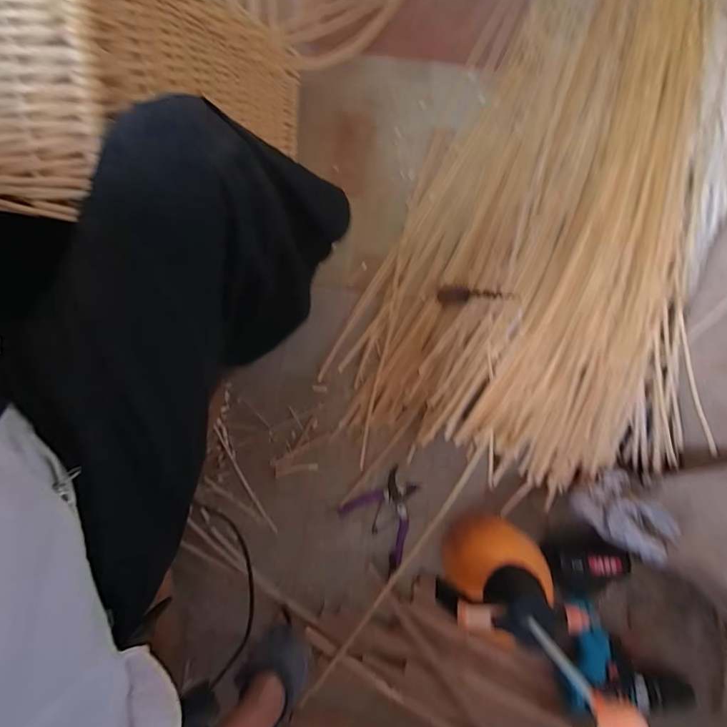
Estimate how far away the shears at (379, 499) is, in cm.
66.9
